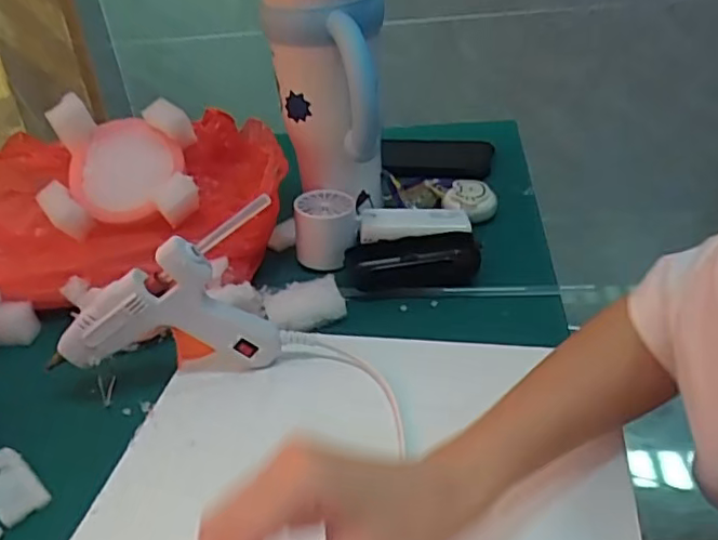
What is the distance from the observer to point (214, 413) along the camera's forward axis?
0.423m

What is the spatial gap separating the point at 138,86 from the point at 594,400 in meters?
1.105

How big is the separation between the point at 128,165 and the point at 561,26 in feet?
2.680

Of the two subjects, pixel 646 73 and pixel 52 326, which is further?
pixel 646 73

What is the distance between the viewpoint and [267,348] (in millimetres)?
451

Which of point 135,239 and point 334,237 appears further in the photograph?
point 334,237

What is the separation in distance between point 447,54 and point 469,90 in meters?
0.072

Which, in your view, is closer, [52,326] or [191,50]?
[52,326]

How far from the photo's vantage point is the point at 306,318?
49.7 centimetres

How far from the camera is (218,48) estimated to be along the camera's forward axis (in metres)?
1.141

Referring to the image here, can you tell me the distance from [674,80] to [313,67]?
92.5 cm

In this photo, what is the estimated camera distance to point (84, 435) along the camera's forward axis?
0.427m

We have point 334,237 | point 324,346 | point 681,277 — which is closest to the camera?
point 681,277

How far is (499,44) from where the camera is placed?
1.092 meters

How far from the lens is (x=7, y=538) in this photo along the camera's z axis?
0.366m

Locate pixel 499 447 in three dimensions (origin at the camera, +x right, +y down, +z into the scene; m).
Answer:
(0.064, 0.082, 0.298)

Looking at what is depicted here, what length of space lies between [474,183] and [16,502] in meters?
0.452

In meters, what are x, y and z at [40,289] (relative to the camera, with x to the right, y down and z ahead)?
(-0.263, 0.016, 0.531)

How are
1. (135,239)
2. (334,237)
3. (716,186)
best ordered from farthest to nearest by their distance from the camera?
(716,186), (334,237), (135,239)

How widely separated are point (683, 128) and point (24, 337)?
1173mm

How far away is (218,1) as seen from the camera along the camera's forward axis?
4.257 feet

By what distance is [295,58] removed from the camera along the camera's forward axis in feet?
1.701

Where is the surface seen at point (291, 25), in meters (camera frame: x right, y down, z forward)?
(-0.053, -0.190, 0.502)
